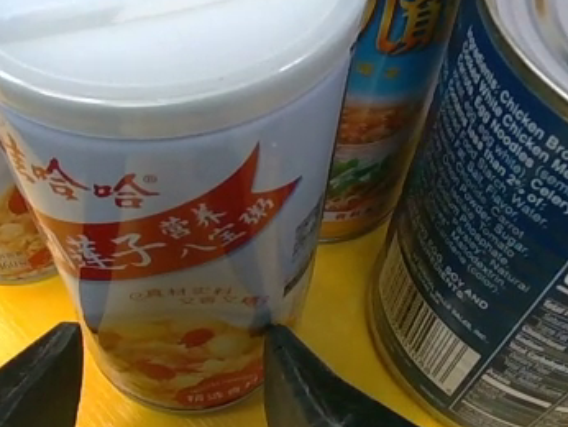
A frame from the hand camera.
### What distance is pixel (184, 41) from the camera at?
8.2 centimetres, roughly.

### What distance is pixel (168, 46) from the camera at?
8.2 centimetres, roughly.

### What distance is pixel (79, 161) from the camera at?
8.5 centimetres, roughly.

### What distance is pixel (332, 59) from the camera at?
8.9 centimetres, roughly.

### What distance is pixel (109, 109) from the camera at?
7.8 centimetres, roughly.

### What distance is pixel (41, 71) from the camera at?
7.8 centimetres, roughly.

